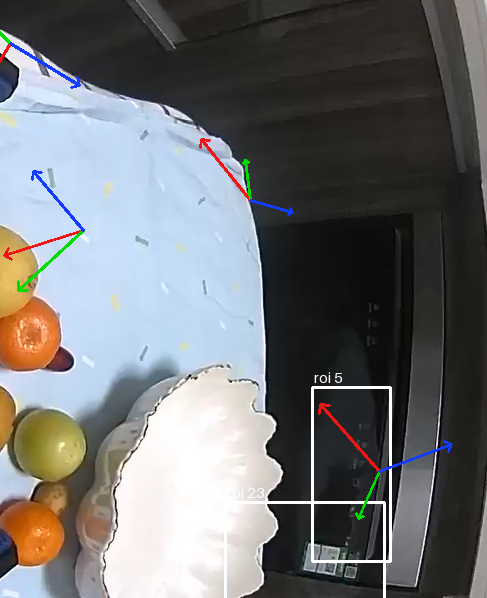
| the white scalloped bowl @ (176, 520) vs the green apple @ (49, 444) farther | the white scalloped bowl |
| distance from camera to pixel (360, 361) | 76.3 centimetres |
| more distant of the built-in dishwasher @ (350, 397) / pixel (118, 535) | the built-in dishwasher @ (350, 397) |
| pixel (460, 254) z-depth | 75.5 centimetres |
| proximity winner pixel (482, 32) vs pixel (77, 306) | pixel (77, 306) |
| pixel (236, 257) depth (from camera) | 59.2 centimetres |
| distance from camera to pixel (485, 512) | 56.6 centimetres |
